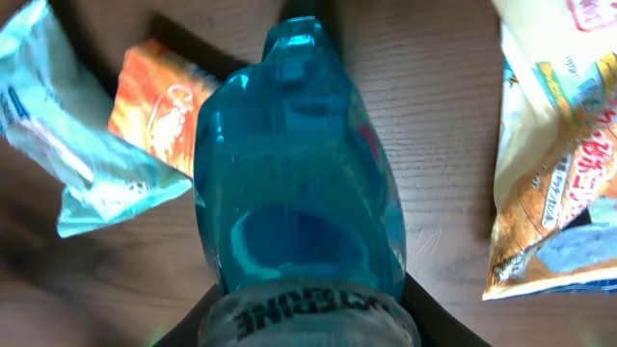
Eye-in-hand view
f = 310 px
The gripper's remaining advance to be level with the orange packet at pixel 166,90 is 8.3 centimeters.
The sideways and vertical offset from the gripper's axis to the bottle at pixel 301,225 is 0.1 centimeters to the left and 3.3 centimeters up.
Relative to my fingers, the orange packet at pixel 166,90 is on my left.
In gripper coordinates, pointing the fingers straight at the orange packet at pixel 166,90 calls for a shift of 6.8 centimeters to the left and 4.4 centimeters up.
